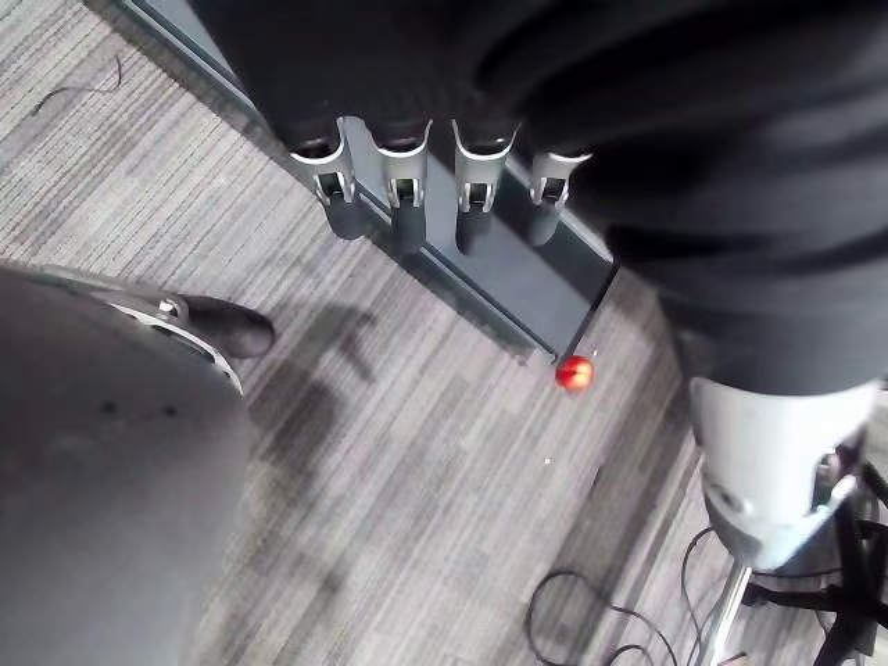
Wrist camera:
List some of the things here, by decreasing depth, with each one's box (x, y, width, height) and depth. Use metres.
1. black tripod: [744, 463, 144, 203], 0.761 m
2. red ball: [556, 355, 39, 36], 0.657 m

